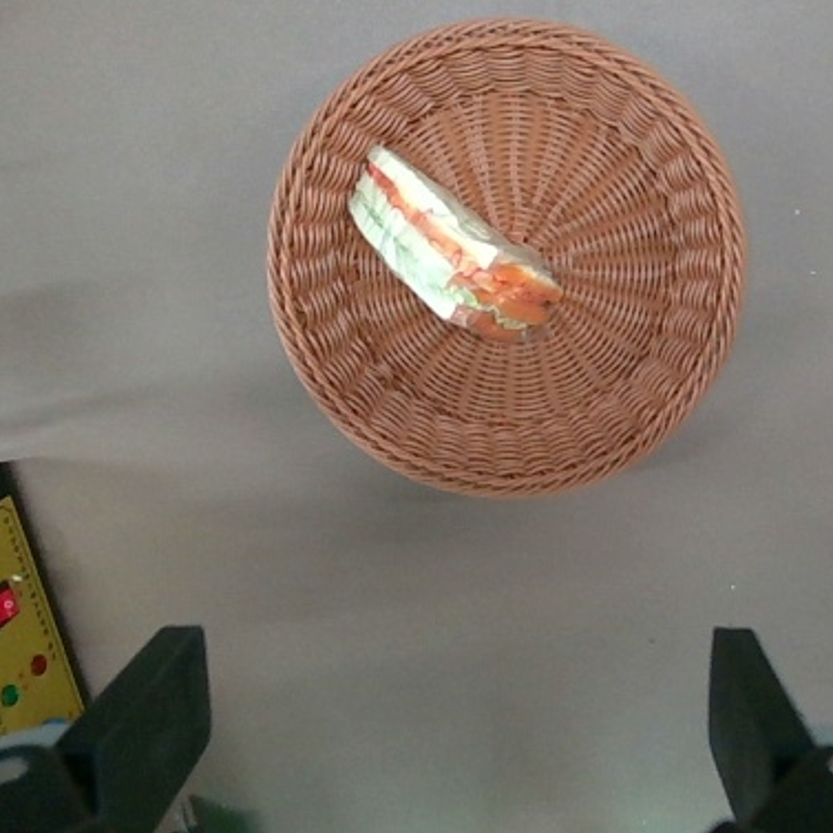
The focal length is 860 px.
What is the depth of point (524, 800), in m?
0.67
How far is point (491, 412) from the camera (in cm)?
58.9
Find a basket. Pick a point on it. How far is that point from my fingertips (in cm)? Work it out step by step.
Where the fingertips would meet: pixel (466, 641), depth ≈ 16.3 cm
Basket: pixel (507, 257), depth ≈ 46.6 cm
Forward = object depth - fingertip depth = 46.6 - 16.3 = 30.3 cm
Right of the fingertips ≈ 0.0 cm
Down from the fingertips ≈ -11.2 cm
Straight-line distance = √(forward² + right² + down²) = √(30.3² + 0.0² + (-11.2)²) = 32.3 cm
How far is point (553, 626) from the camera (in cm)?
63.8
